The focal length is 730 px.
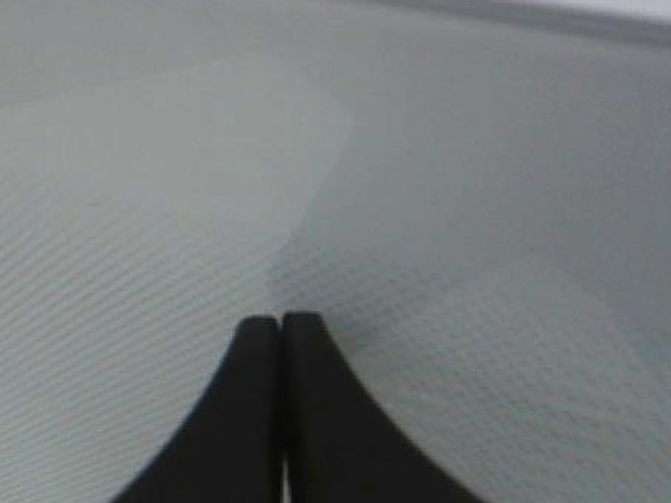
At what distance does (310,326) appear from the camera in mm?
112

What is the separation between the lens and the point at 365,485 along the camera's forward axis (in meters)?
0.07

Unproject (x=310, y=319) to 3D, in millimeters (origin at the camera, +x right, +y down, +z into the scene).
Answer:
(-4, 11, 117)

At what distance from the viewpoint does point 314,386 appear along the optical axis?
9.5 centimetres

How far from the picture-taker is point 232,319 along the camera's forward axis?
0.452 ft

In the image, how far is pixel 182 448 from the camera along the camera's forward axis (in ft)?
0.27

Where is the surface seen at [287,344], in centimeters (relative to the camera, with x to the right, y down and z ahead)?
(-0.7, 1.3, 10.7)

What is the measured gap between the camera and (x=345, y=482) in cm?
7.5

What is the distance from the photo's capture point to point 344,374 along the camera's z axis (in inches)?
3.84

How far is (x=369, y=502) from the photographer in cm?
7.2

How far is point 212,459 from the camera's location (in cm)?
8.0

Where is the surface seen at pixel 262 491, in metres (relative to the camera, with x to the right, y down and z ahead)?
(-0.007, 0.024, 0.076)
